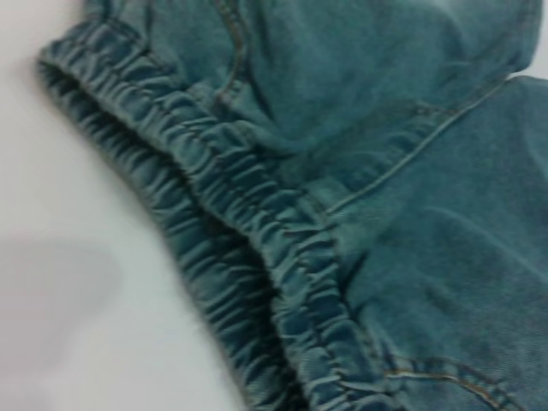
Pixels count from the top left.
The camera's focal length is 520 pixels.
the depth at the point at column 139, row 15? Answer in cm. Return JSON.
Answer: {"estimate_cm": 26.2}
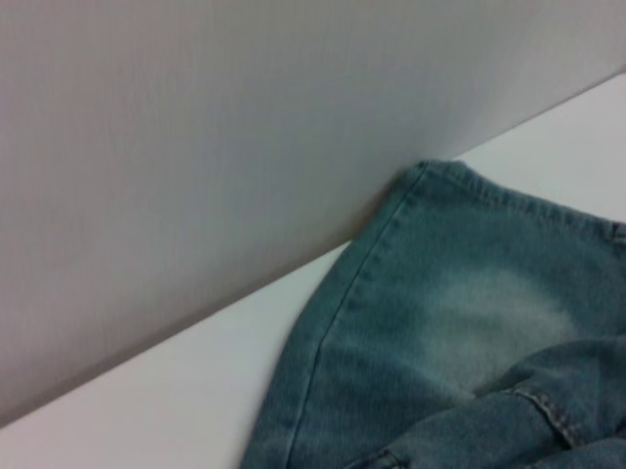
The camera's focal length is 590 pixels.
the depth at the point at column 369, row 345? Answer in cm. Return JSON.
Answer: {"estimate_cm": 33.8}
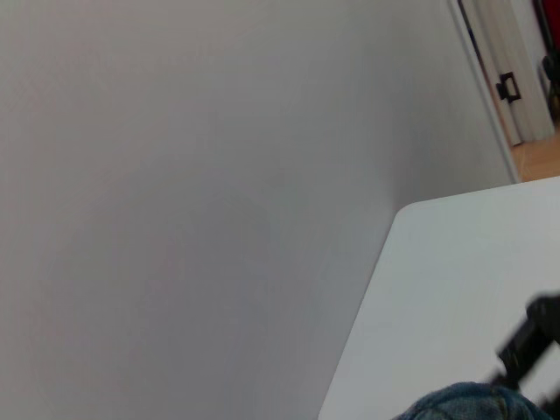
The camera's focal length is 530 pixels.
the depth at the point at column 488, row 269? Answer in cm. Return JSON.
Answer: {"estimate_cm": 60.4}
